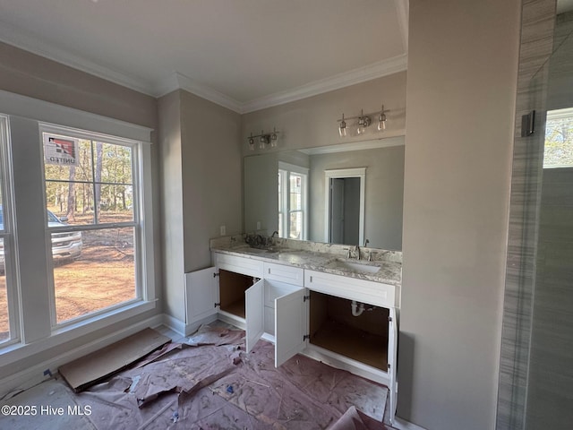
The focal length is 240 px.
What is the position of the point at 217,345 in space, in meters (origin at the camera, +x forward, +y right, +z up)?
(2.38, -0.69, -1.29)

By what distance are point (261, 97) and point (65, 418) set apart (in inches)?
126

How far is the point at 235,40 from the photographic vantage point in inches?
71.7

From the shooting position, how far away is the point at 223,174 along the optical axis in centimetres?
290

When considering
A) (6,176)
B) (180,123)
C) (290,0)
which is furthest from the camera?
(180,123)

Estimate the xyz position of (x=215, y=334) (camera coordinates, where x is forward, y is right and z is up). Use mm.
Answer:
(2574, -764, -1283)

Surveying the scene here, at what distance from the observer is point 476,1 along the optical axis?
117 cm

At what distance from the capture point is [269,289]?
2.35m

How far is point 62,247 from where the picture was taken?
6.81ft

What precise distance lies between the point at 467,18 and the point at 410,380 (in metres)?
2.00

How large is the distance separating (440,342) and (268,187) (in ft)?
7.40

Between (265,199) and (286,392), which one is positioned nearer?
(286,392)

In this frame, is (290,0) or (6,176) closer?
(290,0)

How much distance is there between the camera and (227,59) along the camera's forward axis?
2.07 metres

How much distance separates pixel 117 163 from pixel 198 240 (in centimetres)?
111

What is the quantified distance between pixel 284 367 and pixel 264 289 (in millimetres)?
677

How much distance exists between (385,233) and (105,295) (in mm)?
2812

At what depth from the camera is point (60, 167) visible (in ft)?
6.74

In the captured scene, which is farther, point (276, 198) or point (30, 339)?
point (276, 198)

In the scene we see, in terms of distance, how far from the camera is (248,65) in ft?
7.09

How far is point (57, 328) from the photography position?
2.05 metres

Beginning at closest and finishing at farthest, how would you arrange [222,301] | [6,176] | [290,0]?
[290,0], [6,176], [222,301]

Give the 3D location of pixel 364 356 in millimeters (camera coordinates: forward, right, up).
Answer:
(2004, 655, -1186)
